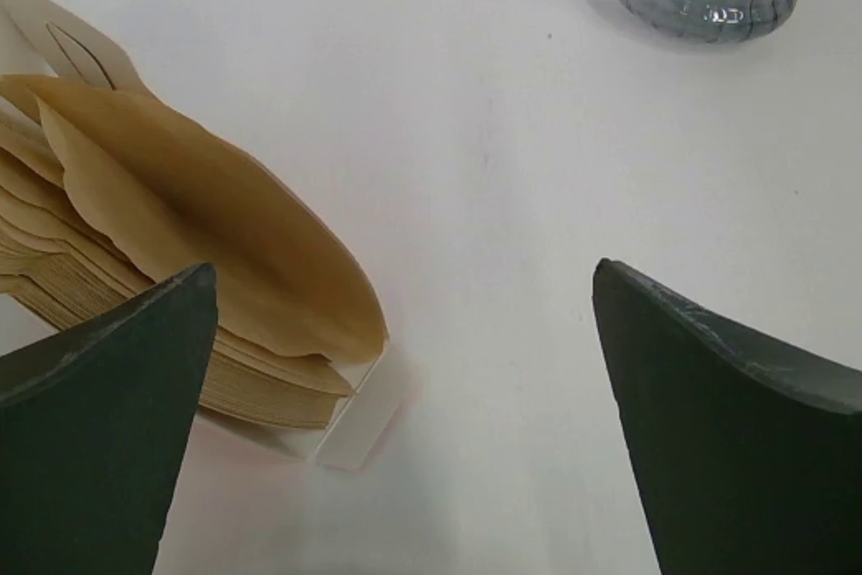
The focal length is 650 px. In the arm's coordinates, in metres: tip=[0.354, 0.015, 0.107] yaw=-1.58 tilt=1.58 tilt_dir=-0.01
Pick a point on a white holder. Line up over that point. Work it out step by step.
White holder: at (350, 420)
Spot straight below the gripper: (398, 435)
Error right in the picture ≈ -0.016 m
Error up in the picture ≈ 0.005 m
Picture right, in the arm's axes = (cos(yaw), sin(yaw)) = (cos(-1.58), sin(-1.58)) = (-0.009, -1.000)
Picture up, in the arm's axes = (-sin(yaw), cos(yaw)) = (1.000, -0.009)
Move = error right × picture right + error up × picture up = -0.016 × (-0.009, -1.000) + 0.005 × (1.000, -0.009) = (0.005, 0.016) m
Goal = tip + move = (0.354, 0.015) + (0.005, 0.016) = (0.359, 0.031) m
Distance to move = √(0.005² + 0.016²) = 0.017 m
Lined up already (within 0.02 m)? 0.017 < 0.02, so yes
